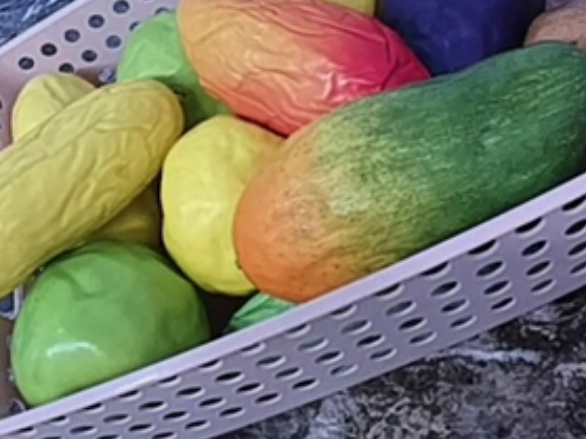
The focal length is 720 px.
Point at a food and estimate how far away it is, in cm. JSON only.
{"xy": [404, 169], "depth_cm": 18.7}
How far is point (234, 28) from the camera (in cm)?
26.3
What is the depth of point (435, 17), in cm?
26.2
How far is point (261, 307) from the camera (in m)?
0.253
